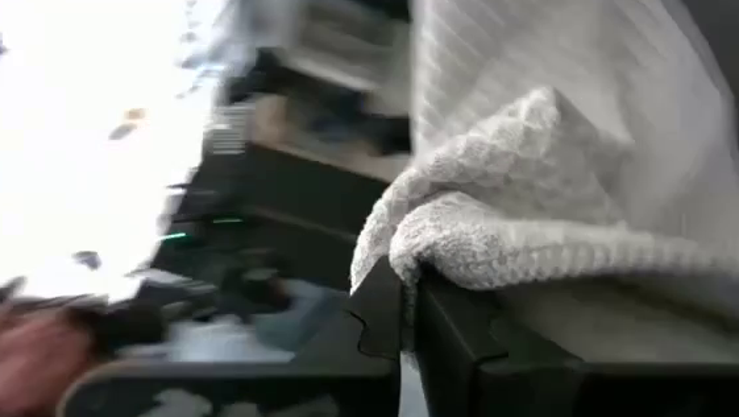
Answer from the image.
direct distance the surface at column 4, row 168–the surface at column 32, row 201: 0.22 m
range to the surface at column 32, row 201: 2.39 m
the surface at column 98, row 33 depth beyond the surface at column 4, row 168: 0.42 m
